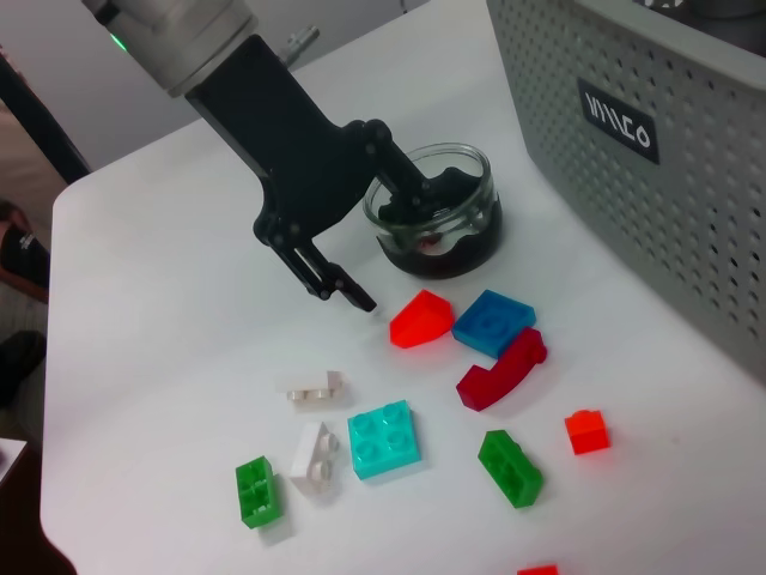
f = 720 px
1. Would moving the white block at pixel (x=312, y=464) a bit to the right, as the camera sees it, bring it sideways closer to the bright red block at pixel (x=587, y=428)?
yes
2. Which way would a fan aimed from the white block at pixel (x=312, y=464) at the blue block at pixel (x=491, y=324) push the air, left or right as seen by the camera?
right
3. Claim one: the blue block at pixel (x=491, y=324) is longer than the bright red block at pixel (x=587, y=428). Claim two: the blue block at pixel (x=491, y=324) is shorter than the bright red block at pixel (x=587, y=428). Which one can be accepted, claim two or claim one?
claim one
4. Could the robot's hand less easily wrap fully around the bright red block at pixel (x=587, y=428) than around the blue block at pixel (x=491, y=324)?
no
